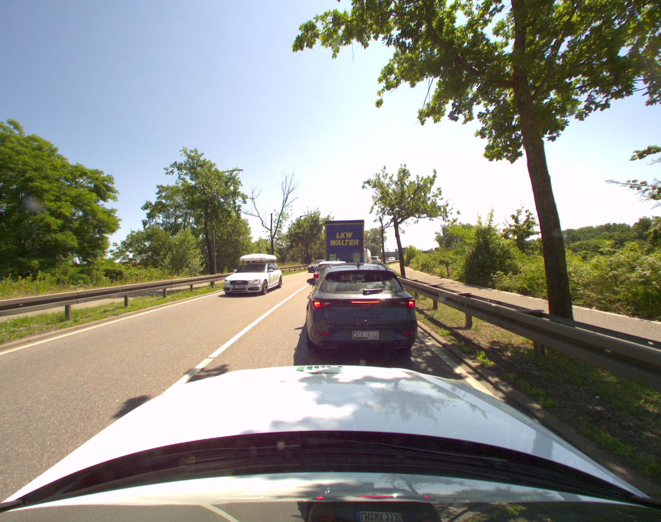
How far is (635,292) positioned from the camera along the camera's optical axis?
21.1 feet

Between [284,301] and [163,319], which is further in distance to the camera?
[284,301]

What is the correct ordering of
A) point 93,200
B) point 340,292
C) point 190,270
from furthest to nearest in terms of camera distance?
point 190,270 → point 93,200 → point 340,292

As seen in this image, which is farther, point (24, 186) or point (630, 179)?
point (24, 186)

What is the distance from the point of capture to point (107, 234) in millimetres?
20664

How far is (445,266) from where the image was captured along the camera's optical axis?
17.9 meters

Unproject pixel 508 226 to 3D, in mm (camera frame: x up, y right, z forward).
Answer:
(2256, 11546, 19367)

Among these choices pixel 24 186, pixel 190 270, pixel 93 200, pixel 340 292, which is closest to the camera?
pixel 340 292

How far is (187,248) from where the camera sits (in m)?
24.5

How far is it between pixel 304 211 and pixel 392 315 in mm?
37765

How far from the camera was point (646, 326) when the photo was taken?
5494 millimetres

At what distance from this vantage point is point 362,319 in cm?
393

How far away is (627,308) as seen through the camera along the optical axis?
21.7 ft

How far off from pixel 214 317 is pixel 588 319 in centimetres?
856

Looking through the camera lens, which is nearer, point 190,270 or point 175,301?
point 175,301

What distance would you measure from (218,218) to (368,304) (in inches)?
583

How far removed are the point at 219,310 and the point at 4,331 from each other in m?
4.41

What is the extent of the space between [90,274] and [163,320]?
57.1 feet

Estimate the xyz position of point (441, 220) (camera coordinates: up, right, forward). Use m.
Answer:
(1.94, 5.22, 14.02)

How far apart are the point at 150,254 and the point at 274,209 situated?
55.5ft

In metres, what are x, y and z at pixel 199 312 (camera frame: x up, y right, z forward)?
(-1.49, -3.89, 8.30)

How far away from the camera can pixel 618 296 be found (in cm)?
667

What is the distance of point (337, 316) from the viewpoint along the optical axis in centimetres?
398
